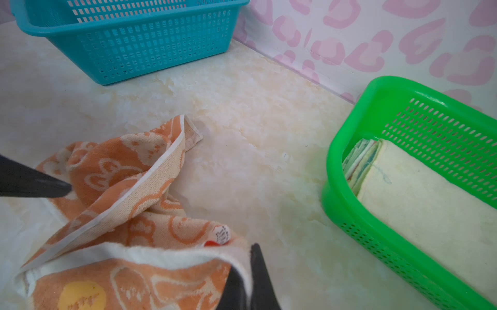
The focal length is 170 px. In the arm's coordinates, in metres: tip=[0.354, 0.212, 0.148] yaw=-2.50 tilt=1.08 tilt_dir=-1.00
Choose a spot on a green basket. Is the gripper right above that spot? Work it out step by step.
Green basket: at (401, 112)
Where the gripper would land: (230, 271)
Error right in the image ≈ 0.275 m
Error up in the image ≈ 0.208 m
Image right, in the arm's axes = (cos(yaw), sin(yaw)) = (cos(-2.50), sin(-2.50)) = (-0.801, -0.598)
Image up, in the arm's axes = (-sin(yaw), cos(yaw)) = (0.598, -0.801)
Move = error right * image right + error up * image up = 0.275 * (-0.801, -0.598) + 0.208 * (0.598, -0.801) = (-0.096, -0.331) m
Target = tip + move = (0.354, 0.212) + (-0.096, -0.331) = (0.258, -0.119) m
Distance to move = sqrt((-0.096)^2 + (-0.331)^2) = 0.345 m
Lined up (within 0.02 m)? 0.345 >= 0.02, so no
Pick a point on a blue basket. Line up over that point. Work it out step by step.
Blue basket: at (123, 39)
Where the gripper would land: (230, 271)
Error right in the image ≈ -0.184 m
Error up in the image ≈ 0.283 m
Image right, in the arm's axes = (cos(yaw), sin(yaw)) = (cos(-2.50), sin(-2.50)) = (-0.801, -0.598)
Image up, in the arm's axes = (-sin(yaw), cos(yaw)) = (0.598, -0.801)
Move = error right * image right + error up * image up = -0.184 * (-0.801, -0.598) + 0.283 * (0.598, -0.801) = (0.317, -0.117) m
Target = tip + move = (0.354, 0.212) + (0.317, -0.117) = (0.671, 0.095) m
Distance to move = sqrt(0.317^2 + (-0.117)^2) = 0.338 m
Lined up to begin with (within 0.02 m)? 0.338 >= 0.02, so no
